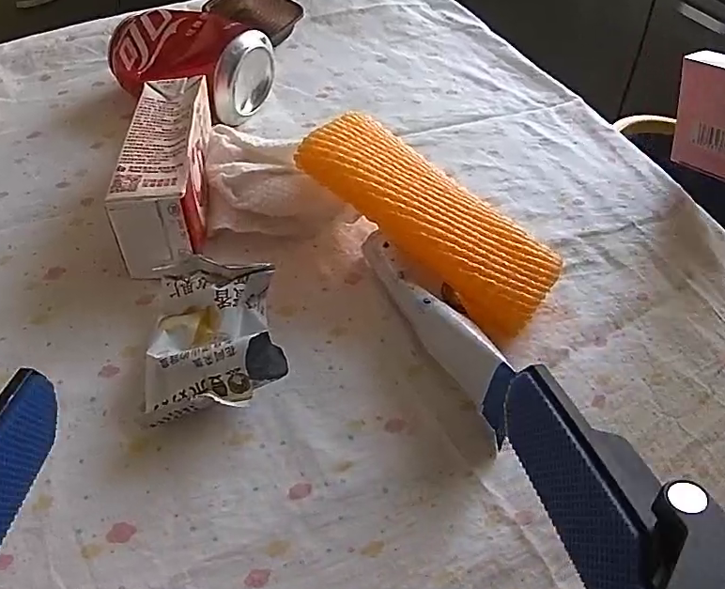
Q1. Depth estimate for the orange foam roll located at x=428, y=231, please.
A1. 26.5 centimetres

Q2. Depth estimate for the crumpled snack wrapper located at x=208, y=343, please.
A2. 22.3 centimetres

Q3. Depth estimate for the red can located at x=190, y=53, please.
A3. 34.9 centimetres

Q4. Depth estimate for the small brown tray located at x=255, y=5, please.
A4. 44.2 centimetres

